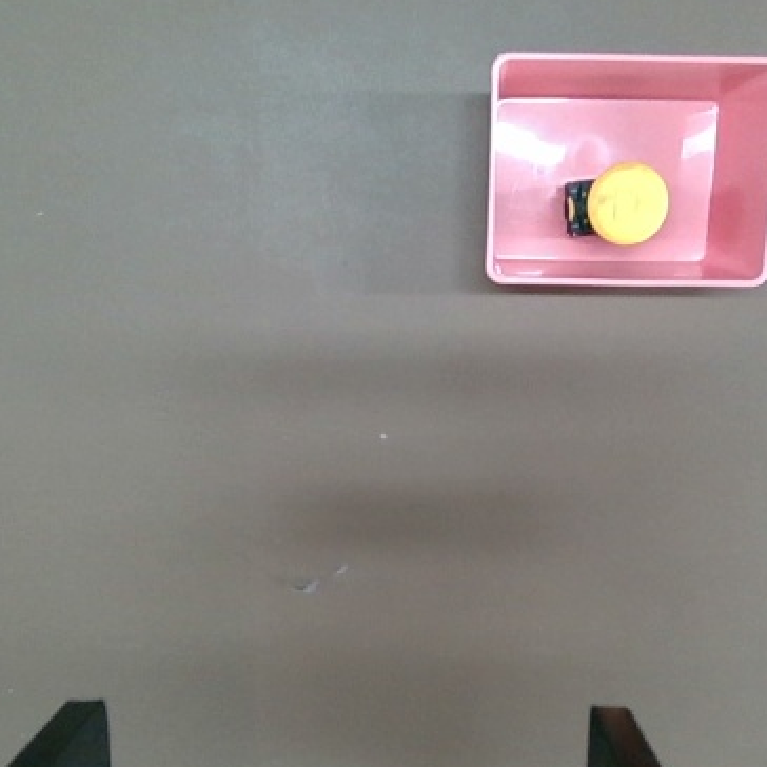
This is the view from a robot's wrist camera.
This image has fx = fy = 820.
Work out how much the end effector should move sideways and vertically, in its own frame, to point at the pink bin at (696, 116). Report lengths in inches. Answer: right: 6.9 in and up: 7.9 in
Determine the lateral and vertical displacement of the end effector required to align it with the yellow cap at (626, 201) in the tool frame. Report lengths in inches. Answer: right: 4.6 in and up: 5.6 in
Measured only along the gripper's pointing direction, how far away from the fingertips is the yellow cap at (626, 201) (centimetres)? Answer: approximately 24.4 cm
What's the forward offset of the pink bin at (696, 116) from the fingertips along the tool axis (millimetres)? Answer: approximately 318 mm
